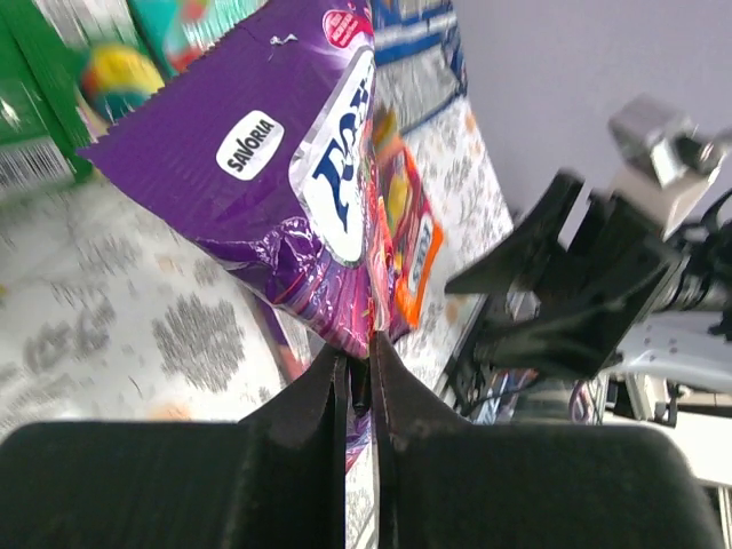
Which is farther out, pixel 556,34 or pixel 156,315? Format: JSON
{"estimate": "pixel 556,34"}
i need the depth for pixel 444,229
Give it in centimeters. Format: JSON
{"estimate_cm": 54.6}
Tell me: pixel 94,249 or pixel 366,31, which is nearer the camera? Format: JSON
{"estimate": "pixel 366,31"}
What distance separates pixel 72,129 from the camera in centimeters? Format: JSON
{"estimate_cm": 21.1}
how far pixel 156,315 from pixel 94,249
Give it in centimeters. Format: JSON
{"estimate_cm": 4.8}
